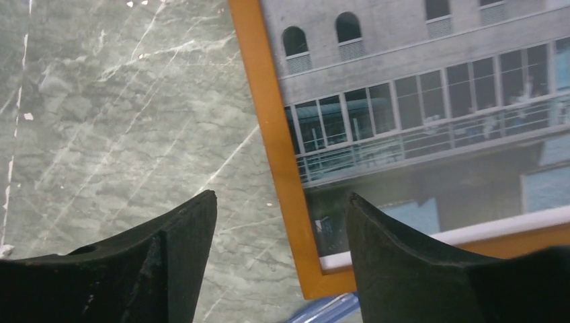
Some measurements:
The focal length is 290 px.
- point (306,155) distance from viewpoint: 218 millimeters
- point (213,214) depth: 143 millimeters
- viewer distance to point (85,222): 248 millimeters
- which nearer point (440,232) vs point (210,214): Point (210,214)
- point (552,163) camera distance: 216 millimeters
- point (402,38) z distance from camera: 196 millimeters
